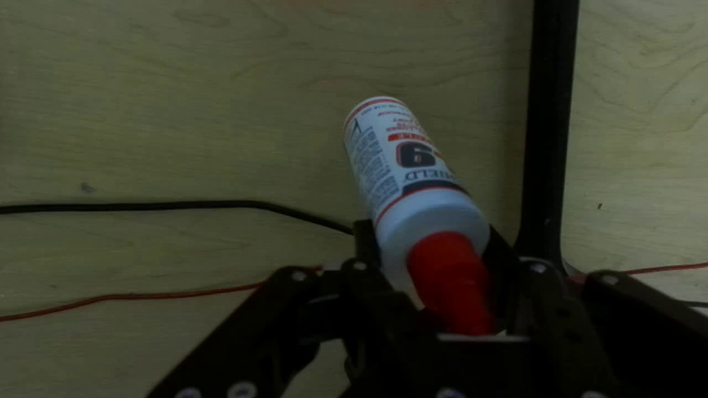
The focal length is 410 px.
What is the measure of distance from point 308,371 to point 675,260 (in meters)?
0.330

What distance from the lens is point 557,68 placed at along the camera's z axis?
0.224 metres

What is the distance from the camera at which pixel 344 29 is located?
8.34 inches

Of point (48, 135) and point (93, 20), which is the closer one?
point (93, 20)

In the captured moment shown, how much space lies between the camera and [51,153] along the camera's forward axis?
224mm

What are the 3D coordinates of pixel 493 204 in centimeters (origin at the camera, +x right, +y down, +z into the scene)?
(9.8, 0.3, 28.7)

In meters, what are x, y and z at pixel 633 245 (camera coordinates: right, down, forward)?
(0.227, 0.036, 0.330)

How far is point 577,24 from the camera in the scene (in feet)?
0.746

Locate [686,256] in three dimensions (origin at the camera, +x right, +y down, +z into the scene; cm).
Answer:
(28.5, 4.8, 34.8)

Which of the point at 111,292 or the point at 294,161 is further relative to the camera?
the point at 111,292

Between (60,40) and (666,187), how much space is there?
1.294ft

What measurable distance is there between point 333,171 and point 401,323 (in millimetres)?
171

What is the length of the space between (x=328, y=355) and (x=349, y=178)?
0.172 m

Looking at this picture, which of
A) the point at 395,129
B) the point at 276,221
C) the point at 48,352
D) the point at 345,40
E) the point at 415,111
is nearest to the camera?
the point at 395,129

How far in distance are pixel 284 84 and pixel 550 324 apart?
180mm

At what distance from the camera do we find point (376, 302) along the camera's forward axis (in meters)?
0.100

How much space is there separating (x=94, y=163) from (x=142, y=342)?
0.494 ft

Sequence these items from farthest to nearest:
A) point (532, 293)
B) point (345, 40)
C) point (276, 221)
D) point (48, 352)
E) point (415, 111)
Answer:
point (48, 352) → point (276, 221) → point (415, 111) → point (345, 40) → point (532, 293)

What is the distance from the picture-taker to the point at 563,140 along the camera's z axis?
248mm

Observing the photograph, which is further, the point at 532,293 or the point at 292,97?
the point at 292,97

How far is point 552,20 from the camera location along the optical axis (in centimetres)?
21.3

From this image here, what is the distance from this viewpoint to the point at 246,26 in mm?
205

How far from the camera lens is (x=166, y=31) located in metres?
0.201
